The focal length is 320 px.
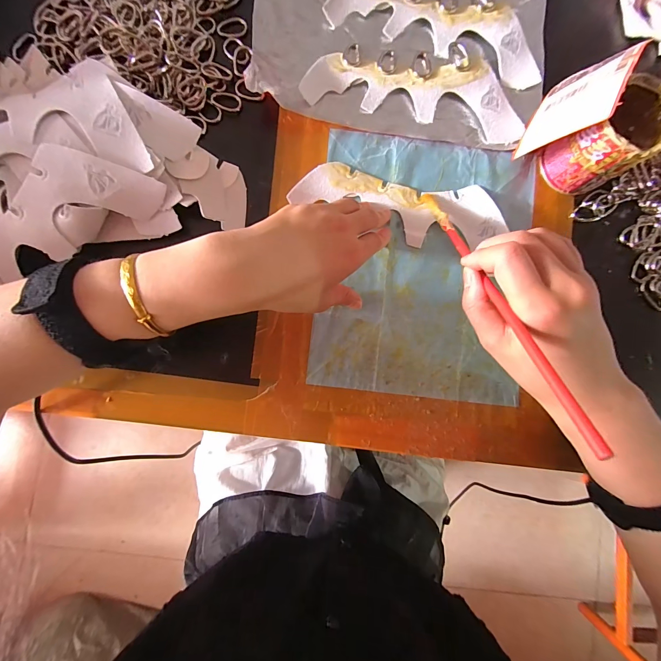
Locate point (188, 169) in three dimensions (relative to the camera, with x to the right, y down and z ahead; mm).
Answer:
(-129, -147, 286)

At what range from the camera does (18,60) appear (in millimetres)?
288

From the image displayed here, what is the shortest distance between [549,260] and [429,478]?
1.265ft

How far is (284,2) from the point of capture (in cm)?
31.1

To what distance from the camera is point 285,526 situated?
36.0cm

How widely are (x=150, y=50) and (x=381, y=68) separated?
0.219 metres

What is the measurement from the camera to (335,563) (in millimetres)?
262

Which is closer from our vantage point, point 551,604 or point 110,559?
point 110,559

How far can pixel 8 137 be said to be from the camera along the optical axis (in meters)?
0.255

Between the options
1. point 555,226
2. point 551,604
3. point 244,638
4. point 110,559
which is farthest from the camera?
point 551,604

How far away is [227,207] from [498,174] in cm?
26.6

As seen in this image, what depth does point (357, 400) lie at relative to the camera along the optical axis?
0.295 meters

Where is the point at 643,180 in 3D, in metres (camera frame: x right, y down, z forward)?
(0.305, -0.146, 0.307)

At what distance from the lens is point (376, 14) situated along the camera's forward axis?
319 millimetres

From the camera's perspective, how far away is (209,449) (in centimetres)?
48.7

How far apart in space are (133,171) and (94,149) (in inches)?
1.30

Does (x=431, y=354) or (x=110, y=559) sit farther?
(x=110, y=559)

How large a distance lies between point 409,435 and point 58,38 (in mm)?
495

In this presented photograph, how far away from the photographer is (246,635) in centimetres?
20.3

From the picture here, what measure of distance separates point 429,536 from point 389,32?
57.2 cm

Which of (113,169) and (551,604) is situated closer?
(113,169)

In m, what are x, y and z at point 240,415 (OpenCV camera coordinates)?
(-0.083, 0.078, 0.289)

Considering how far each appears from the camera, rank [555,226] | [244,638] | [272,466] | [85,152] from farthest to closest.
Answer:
[272,466] → [555,226] → [85,152] → [244,638]
